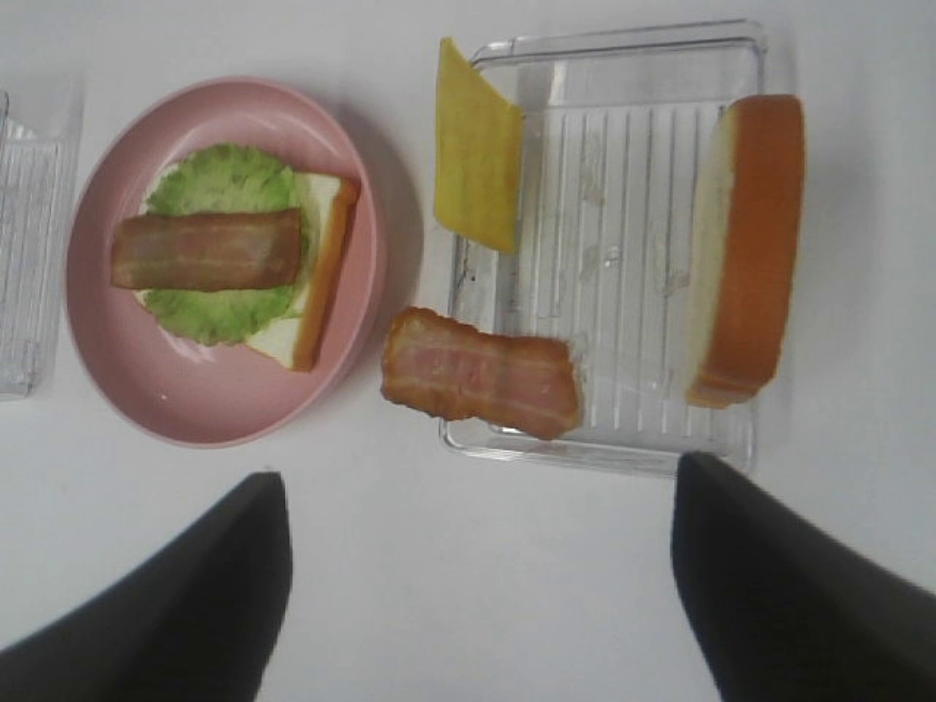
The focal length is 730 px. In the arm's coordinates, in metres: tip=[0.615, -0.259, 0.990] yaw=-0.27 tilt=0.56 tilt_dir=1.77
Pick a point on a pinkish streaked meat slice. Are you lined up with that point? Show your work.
Pinkish streaked meat slice: pixel (446, 369)
Where the gripper would land: (592, 454)
Gap right in the image ≈ -0.055 m
Gap up in the image ≈ 0.037 m
Image right, in the arm's axes = (cos(yaw), sin(yaw)) = (cos(-0.27), sin(-0.27)) = (0.964, -0.267)
Image up, in the arm's axes = (-sin(yaw), cos(yaw)) = (0.267, 0.964)
Move = gap right × image right + gap up × image up = -0.055 × (0.964, -0.267) + 0.037 × (0.267, 0.964) = (-0.043, 0.050) m
Target = tip + move = (0.615, -0.259) + (-0.043, 0.050) = (0.572, -0.209) m
Length of the move = √((-0.043)² + 0.050²) = 0.066 m
Lined up (within 0.02 m)? 0.066 ≥ 0.02, so no
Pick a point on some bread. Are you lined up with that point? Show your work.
Bread: pixel (749, 189)
Where the gripper would land: (592, 454)
Gap right in the image ≈ 0.059 m
Gap up in the image ≈ 0.083 m
Image right, in the arm's axes = (cos(yaw), sin(yaw)) = (cos(-0.27), sin(-0.27)) = (0.964, -0.267)
Image up, in the arm's axes = (-sin(yaw), cos(yaw)) = (0.267, 0.964)
Move = gap right × image right + gap up × image up = 0.059 × (0.964, -0.267) + 0.083 × (0.267, 0.964) = (0.079, 0.064) m
Target = tip + move = (0.615, -0.259) + (0.079, 0.064) = (0.694, -0.195) m
Length of the move = √(0.079² + 0.064²) = 0.102 m
Lined up (within 0.02 m)? 0.102 ≥ 0.02, so no
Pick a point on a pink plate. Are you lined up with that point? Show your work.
Pink plate: pixel (190, 394)
Where the gripper would land: (592, 454)
Gap right in the image ≈ -0.226 m
Gap up in the image ≈ 0.030 m
Image right, in the arm's axes = (cos(yaw), sin(yaw)) = (cos(-0.27), sin(-0.27)) = (0.964, -0.267)
Image up, in the arm's axes = (-sin(yaw), cos(yaw)) = (0.267, 0.964)
Move = gap right × image right + gap up × image up = -0.226 × (0.964, -0.267) + 0.030 × (0.267, 0.964) = (-0.210, 0.089) m
Target = tip + move = (0.615, -0.259) + (-0.210, 0.089) = (0.405, -0.170) m
Length of the move = √((-0.210)² + 0.089²) = 0.228 m
Lined up (within 0.02 m)? 0.228 ≥ 0.02, so no
